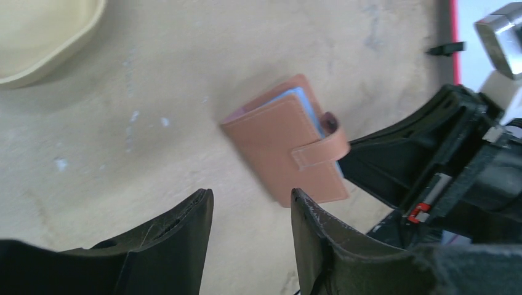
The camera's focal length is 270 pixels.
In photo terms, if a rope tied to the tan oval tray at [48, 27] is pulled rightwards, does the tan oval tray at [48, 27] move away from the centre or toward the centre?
toward the centre
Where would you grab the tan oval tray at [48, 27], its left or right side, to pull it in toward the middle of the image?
right
